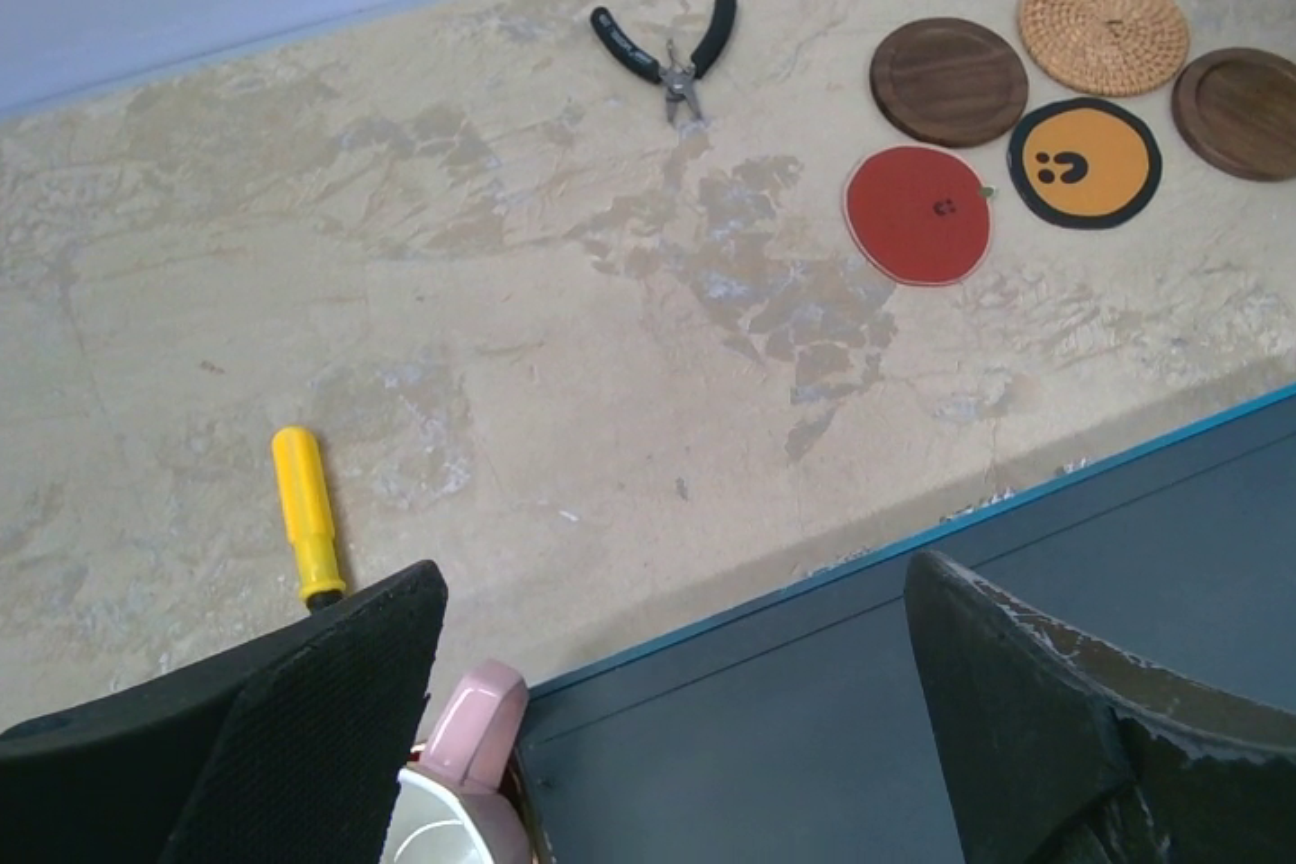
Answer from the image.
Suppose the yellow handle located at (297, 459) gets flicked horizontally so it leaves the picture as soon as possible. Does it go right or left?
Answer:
left
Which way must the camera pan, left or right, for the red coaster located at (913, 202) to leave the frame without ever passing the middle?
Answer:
left
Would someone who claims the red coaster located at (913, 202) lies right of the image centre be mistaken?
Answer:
no
